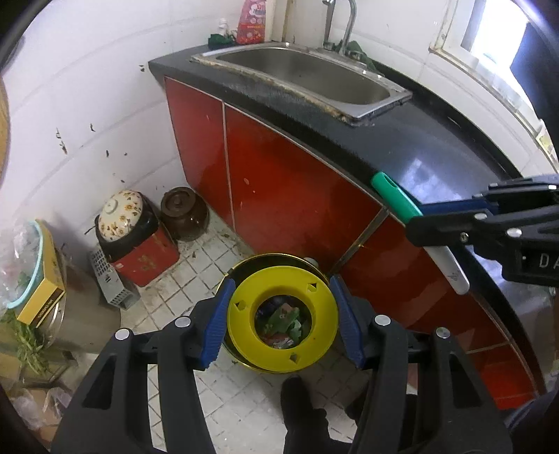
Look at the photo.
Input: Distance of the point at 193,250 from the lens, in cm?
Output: 95.4 centimetres.
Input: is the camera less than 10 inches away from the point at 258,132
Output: No.
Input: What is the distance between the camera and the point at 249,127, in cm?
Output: 39.2 centimetres.
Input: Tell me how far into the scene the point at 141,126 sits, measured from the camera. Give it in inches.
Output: 24.2 inches.
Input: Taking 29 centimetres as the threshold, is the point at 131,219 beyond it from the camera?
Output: Yes.
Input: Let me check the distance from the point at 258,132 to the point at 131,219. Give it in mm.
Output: 559 millimetres.
